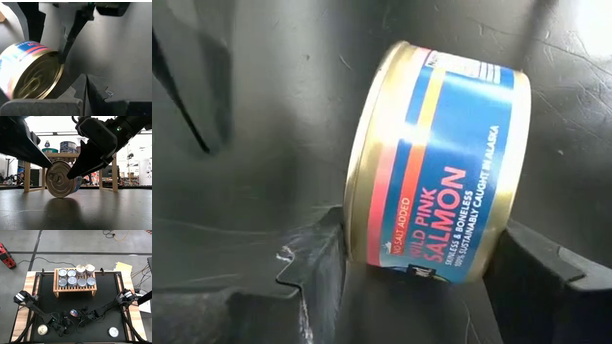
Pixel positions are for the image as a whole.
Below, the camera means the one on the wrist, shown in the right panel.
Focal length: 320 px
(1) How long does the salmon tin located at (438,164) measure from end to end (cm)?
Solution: Around 6.6 cm, longest side.
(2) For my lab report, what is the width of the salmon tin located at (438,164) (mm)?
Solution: Around 45 mm across.
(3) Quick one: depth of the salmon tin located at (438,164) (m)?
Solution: Its depth is about 0.081 m.
